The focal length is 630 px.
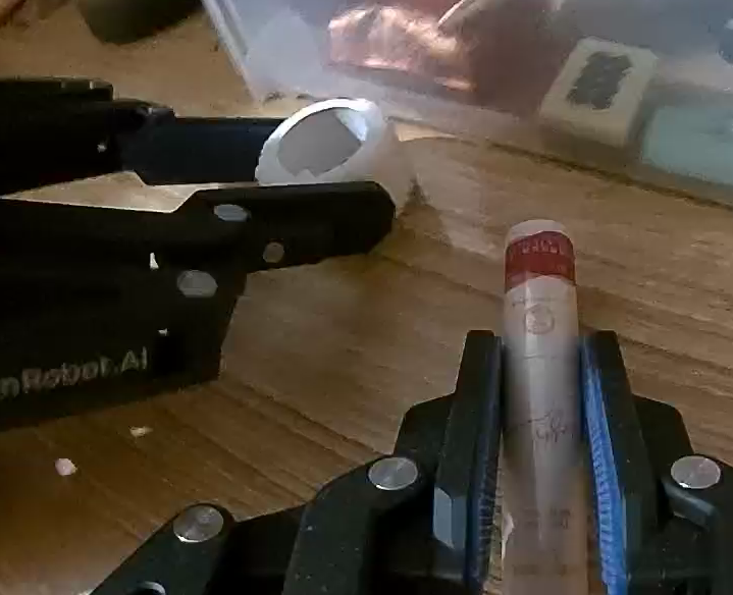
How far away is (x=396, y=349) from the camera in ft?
0.51

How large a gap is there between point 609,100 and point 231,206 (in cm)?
9.0

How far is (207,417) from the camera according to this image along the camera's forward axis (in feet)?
0.53

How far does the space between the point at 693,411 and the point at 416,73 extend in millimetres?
116

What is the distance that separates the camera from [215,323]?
0.333ft

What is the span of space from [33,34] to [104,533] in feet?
1.10

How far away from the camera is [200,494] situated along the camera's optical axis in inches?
5.91

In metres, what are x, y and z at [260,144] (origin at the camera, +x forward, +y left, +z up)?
(0.177, 0.032, 0.043)

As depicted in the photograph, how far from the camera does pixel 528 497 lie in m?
0.11

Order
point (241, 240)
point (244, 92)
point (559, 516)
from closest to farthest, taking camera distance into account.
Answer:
point (559, 516)
point (241, 240)
point (244, 92)

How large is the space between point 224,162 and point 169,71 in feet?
0.38

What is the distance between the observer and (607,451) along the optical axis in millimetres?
85

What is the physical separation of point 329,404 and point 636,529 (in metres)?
0.09

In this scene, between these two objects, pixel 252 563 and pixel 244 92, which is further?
pixel 244 92

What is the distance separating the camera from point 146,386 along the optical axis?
0.10 meters

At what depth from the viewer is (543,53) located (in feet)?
0.44

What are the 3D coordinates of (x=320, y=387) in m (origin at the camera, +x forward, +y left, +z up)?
(0.156, 0.012, -0.022)

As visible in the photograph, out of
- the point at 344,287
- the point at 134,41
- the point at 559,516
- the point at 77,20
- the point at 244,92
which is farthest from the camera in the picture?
the point at 77,20

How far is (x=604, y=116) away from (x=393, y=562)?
0.384ft

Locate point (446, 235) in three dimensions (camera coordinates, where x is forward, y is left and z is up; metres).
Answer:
(0.168, -0.021, 0.017)

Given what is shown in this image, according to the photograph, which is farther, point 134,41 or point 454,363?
point 134,41

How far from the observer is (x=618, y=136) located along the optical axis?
5.70 inches

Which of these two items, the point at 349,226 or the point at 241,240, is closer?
the point at 241,240
